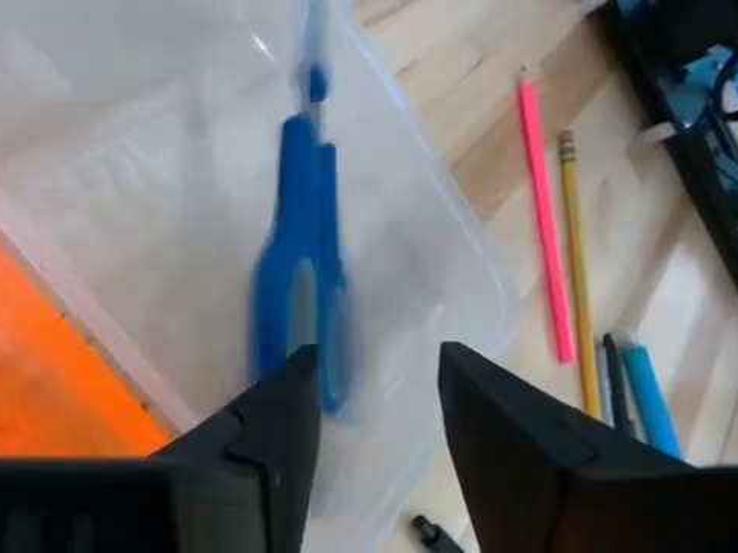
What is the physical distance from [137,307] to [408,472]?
0.125 meters

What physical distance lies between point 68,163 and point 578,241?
0.269m

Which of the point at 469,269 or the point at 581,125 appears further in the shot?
the point at 581,125

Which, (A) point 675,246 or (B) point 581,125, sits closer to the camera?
(B) point 581,125

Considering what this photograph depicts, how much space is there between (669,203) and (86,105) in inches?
15.57

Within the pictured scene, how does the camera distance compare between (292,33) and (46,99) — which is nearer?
(46,99)

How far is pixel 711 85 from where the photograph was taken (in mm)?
389

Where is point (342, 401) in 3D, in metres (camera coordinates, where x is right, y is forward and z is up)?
(-0.011, 0.190, -0.048)

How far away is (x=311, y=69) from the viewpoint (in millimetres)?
209

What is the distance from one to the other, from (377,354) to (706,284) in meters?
0.329

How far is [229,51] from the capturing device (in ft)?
0.621

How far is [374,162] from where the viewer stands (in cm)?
22.4

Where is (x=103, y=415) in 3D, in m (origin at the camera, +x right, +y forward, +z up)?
(-0.078, 0.141, -0.041)

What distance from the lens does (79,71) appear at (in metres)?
0.152

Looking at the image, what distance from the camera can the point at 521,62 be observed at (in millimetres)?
307

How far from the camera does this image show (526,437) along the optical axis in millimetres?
68

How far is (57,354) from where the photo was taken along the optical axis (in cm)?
13.7

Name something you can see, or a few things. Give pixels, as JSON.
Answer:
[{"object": "blue-handled scissors", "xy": [297, 231]}]
